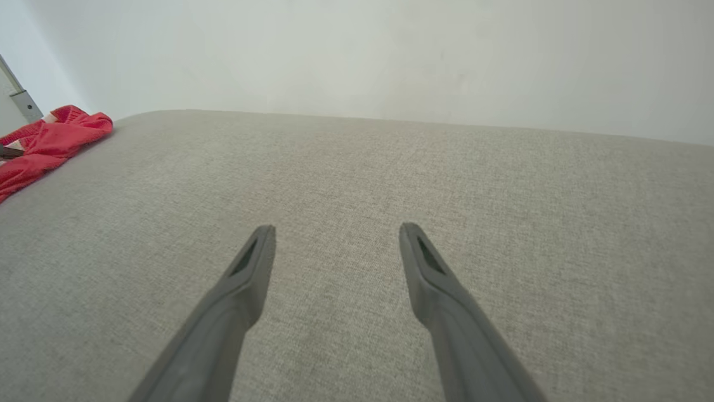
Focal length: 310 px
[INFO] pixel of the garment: (37,144)
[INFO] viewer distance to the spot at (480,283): 142 mm
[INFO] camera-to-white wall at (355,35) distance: 486 mm
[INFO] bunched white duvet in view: No
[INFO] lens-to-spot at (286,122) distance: 359 mm
